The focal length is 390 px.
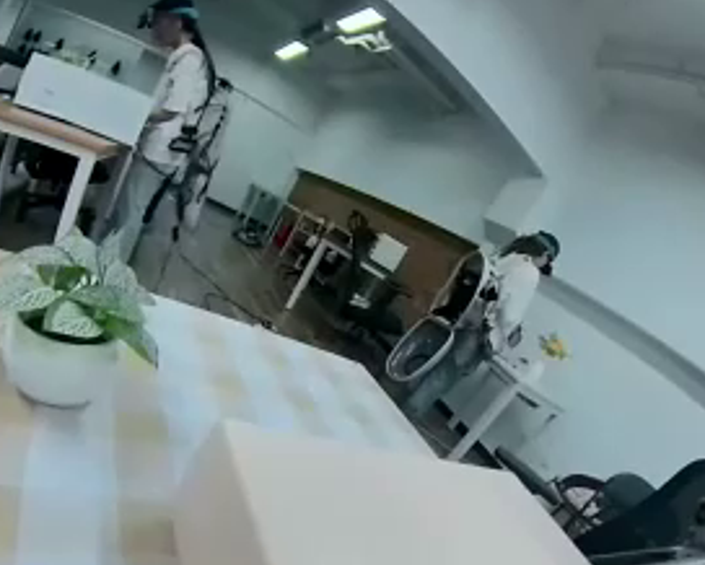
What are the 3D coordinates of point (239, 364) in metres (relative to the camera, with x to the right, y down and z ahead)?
(-0.099, 0.068, 0.330)

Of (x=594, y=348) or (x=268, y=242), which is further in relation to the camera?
(x=268, y=242)

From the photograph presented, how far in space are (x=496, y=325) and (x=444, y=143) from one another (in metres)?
2.878

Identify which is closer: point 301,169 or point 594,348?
point 594,348

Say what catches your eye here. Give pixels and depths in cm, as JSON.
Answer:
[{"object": "small potted plant", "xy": [66, 333], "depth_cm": 14.9}, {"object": "beige box", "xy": [361, 553], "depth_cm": 10.6}]

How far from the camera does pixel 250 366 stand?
1.099ft

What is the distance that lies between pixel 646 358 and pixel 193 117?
2882 millimetres

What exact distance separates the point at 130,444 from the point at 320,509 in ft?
0.388

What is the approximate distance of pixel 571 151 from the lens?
301.6 cm

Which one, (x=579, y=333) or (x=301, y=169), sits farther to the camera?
(x=301, y=169)

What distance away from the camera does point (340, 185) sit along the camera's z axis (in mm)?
5686

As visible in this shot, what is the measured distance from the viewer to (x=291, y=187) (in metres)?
6.347

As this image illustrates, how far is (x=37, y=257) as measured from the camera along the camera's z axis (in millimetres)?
164

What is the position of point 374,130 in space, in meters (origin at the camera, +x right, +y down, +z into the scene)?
(0.296, -2.090, 5.593)

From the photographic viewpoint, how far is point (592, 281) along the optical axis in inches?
100.13

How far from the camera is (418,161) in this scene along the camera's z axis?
461.2cm

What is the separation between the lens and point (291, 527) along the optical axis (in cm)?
10.3

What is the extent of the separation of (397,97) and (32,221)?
4588 mm
